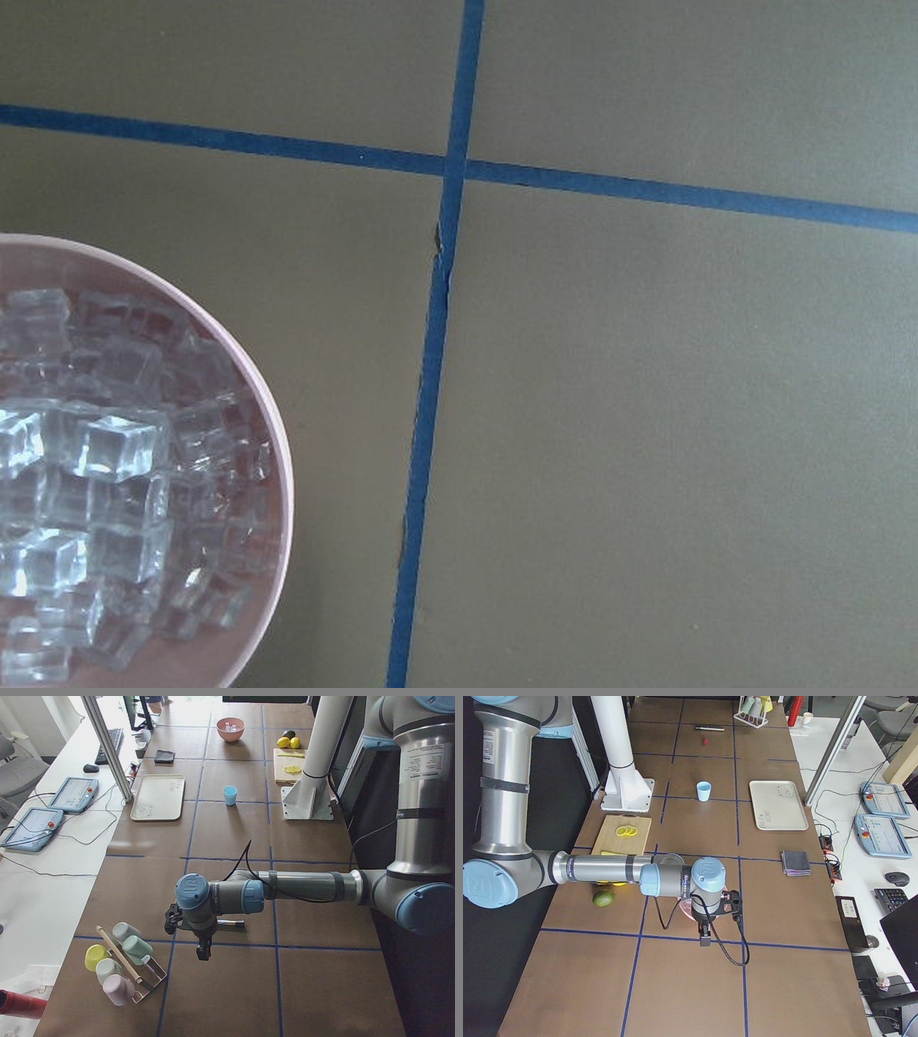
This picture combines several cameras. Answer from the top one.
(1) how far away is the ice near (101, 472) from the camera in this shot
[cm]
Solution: Looking through the camera, the ice near (101, 472) is about 28.0 cm away.
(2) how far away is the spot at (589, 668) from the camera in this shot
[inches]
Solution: The spot at (589, 668) is at a depth of 13.5 in.
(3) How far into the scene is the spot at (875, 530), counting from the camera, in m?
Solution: The estimated depth of the spot at (875, 530) from the camera is 0.347 m.
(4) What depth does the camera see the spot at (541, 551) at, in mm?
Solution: From where the picture was taken, the spot at (541, 551) is about 342 mm away.
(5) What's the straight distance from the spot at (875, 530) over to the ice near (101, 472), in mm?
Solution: The straight-line distance between the spot at (875, 530) and the ice near (101, 472) is 379 mm.
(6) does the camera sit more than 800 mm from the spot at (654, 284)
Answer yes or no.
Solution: No.
